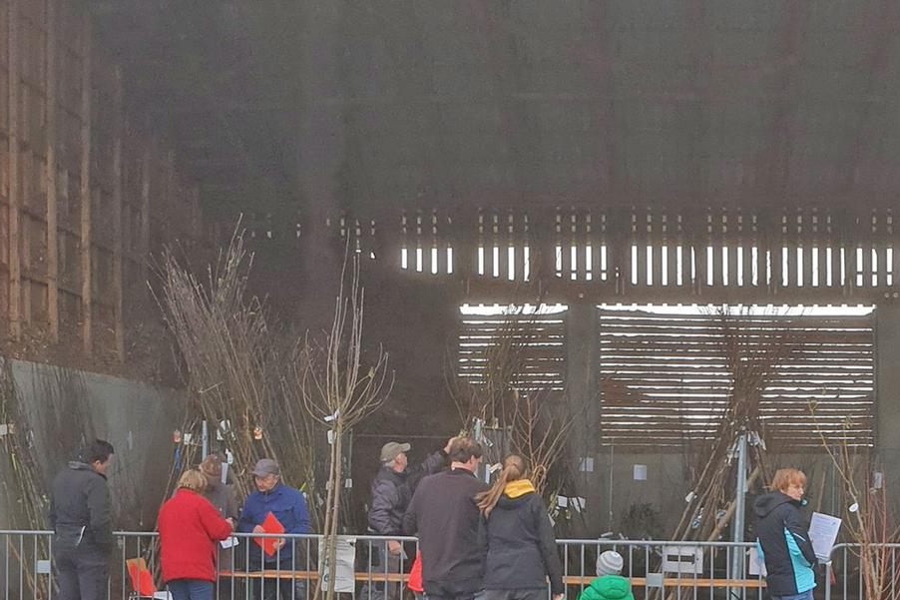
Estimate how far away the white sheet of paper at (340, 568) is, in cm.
923.4
